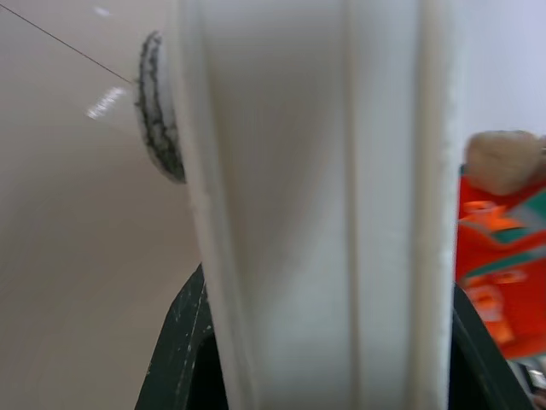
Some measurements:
From the camera, how far is pixel (204, 353)? A rough figure will do. -> 6 centimetres
What distance separates pixel (177, 332) from the camera? A rough figure will do. -> 6 centimetres
10 centimetres — is pixel (331, 386) closer than that to the camera? -> yes
How much distance separates the camera from pixel (155, 111)? A rough figure will do. -> 6 centimetres
How far do you reckon pixel (155, 111) is from pixel (190, 294)? A rough figure will do. -> 4 centimetres
Report the depth value at pixel (332, 301). A rough figure will do. -> 6 centimetres
